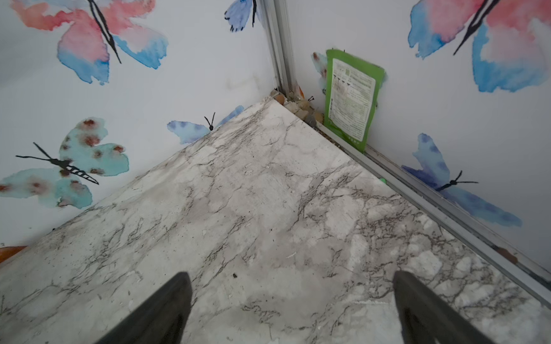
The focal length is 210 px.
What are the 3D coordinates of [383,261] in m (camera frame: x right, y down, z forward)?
(0.118, 0.090, 0.226)

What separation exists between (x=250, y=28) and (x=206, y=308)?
0.389 meters

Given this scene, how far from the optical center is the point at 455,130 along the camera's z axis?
0.231 metres

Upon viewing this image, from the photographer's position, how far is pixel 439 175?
280 mm

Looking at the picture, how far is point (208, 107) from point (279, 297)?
1.010 ft

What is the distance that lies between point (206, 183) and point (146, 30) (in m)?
0.209

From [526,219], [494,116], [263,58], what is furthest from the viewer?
[263,58]

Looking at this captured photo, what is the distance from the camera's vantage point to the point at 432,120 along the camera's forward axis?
0.806 ft

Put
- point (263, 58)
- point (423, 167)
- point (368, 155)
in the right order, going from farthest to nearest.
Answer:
point (263, 58), point (368, 155), point (423, 167)

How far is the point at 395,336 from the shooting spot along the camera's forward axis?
0.629 ft

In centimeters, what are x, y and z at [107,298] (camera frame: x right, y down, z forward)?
(-19.8, 13.9, 26.7)

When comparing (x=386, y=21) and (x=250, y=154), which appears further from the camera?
(x=250, y=154)

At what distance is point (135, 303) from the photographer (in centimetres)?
25.7

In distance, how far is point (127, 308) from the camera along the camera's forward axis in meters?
0.256

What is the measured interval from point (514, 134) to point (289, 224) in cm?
24.3

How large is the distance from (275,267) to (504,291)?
0.223m

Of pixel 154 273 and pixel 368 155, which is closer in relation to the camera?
pixel 154 273

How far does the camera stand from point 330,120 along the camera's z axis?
401mm

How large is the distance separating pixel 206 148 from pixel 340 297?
29.3 centimetres

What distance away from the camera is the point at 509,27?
0.502ft

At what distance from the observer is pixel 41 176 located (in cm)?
31.1

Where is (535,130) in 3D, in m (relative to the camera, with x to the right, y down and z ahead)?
(0.229, -0.034, 0.172)

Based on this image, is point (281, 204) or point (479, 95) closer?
point (479, 95)
